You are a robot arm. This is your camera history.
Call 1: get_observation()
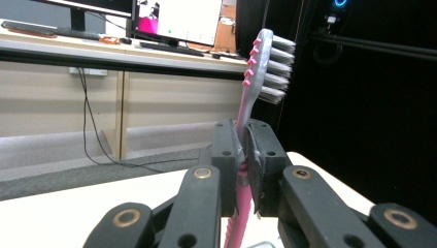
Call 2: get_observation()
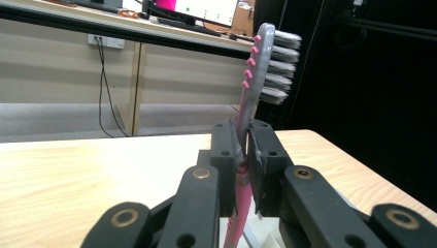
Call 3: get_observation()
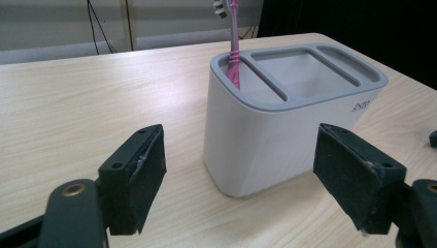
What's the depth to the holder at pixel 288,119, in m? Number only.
0.15

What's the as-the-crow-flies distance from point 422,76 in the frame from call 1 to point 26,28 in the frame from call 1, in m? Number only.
1.86

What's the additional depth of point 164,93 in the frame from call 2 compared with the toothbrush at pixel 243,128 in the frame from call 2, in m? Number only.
1.40

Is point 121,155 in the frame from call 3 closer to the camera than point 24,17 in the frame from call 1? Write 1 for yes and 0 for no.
1

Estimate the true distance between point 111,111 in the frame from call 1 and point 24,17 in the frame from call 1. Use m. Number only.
0.80

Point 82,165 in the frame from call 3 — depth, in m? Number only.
0.22

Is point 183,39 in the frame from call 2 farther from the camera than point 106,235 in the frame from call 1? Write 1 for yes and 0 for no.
1

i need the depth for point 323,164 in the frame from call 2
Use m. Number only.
0.49

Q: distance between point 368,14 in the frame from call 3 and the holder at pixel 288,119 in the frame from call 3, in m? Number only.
1.36

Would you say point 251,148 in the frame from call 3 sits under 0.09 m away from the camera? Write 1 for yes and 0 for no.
0

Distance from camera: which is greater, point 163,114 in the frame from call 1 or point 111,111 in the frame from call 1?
point 163,114 in the frame from call 1

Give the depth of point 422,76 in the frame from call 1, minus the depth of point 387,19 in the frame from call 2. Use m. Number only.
-0.15

